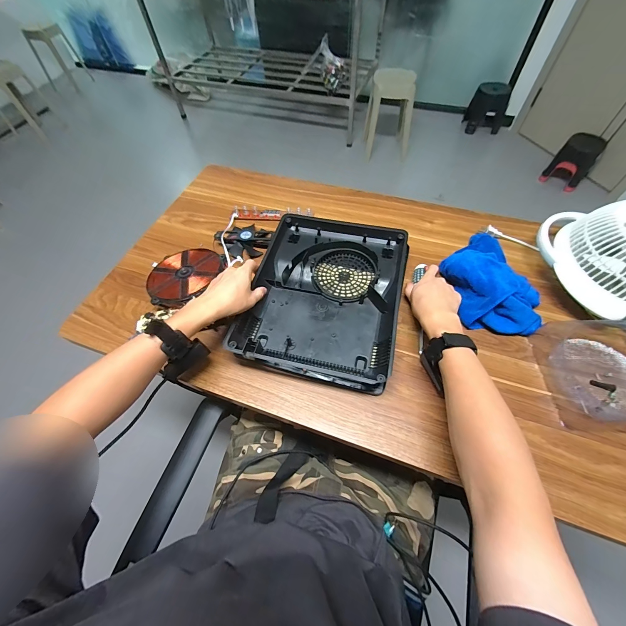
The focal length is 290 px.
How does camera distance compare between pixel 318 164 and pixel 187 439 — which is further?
pixel 318 164

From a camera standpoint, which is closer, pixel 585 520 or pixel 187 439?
pixel 585 520

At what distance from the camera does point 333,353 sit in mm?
503

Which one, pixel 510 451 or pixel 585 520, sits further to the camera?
pixel 585 520

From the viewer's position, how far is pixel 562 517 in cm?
39.0

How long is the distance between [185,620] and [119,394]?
0.246 m

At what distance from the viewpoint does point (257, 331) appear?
21.00 inches

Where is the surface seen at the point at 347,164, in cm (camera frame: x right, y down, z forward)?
(27.8, -118.7, 232.1)

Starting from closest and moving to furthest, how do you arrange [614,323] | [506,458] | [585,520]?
[506,458], [585,520], [614,323]

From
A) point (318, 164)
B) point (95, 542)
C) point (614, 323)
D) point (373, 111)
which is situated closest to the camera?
point (614, 323)

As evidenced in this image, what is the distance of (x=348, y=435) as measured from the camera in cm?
44.9

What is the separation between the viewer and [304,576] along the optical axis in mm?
344

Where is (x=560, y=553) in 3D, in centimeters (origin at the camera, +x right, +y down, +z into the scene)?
(22.0, 21.4, 25.8)

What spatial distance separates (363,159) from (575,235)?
2001 millimetres

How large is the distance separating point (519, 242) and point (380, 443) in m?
0.534

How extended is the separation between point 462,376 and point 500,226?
1.584 ft

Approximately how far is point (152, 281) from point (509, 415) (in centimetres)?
64.9

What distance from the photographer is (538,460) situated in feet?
1.388

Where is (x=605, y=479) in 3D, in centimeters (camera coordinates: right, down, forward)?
(41.8, 23.7, 41.4)

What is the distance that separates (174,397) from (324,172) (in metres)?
2.160

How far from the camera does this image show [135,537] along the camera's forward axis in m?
0.469

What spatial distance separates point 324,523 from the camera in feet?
1.513

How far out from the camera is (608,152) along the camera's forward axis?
192.3 centimetres
